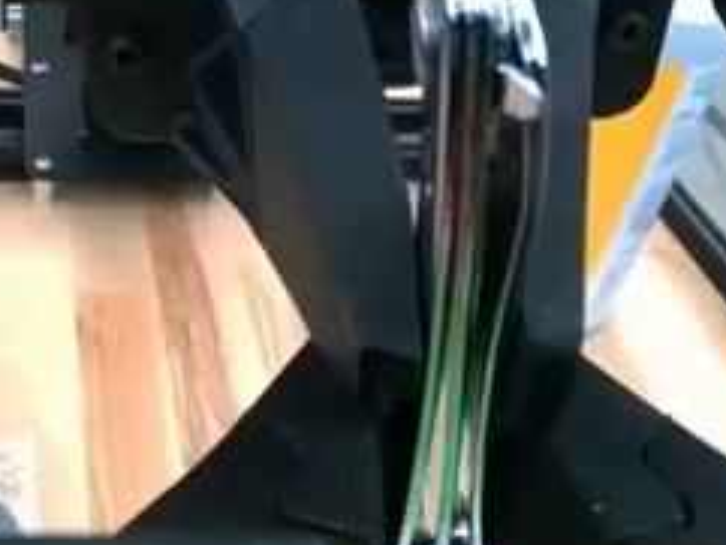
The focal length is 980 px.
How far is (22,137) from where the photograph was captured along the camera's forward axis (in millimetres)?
574

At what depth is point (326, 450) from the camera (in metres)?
0.071

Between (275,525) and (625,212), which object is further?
(625,212)

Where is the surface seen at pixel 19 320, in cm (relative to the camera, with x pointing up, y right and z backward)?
(-2.4, -17.5, -49.9)

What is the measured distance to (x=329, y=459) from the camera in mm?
70

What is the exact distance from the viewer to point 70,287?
0.524m

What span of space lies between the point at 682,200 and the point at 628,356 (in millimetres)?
161

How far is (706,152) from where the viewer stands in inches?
101.73

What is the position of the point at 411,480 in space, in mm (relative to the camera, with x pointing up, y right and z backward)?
(-18, 4, -88)

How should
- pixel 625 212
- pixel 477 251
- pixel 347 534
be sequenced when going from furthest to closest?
pixel 625 212
pixel 477 251
pixel 347 534

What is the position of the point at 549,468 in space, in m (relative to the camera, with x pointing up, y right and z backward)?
(-0.014, 0.014, -0.075)

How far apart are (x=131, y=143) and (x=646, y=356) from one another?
1.078 ft

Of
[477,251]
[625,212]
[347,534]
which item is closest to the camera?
[347,534]

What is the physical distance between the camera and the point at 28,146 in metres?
0.563

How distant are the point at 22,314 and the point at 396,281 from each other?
455 millimetres

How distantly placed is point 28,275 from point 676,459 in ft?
1.626

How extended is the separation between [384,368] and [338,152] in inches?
0.76

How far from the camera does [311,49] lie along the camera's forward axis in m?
0.089

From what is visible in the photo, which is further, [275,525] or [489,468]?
[489,468]

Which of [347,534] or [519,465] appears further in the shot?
[519,465]

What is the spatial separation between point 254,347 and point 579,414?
44.8 cm

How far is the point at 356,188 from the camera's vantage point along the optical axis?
86 millimetres

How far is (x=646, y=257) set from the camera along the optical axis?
2.147ft
